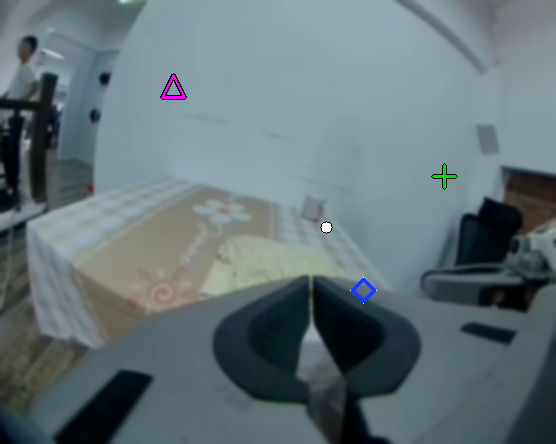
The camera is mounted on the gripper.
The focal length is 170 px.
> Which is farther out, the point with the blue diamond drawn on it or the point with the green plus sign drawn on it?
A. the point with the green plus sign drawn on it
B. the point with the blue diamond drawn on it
A
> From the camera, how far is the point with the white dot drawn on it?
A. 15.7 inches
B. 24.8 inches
B
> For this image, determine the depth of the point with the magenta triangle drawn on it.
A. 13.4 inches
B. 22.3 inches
B
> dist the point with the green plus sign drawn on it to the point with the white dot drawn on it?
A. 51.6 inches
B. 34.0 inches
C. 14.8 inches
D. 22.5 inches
B
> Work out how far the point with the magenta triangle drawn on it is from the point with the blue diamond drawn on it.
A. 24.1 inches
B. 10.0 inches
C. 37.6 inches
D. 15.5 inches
C
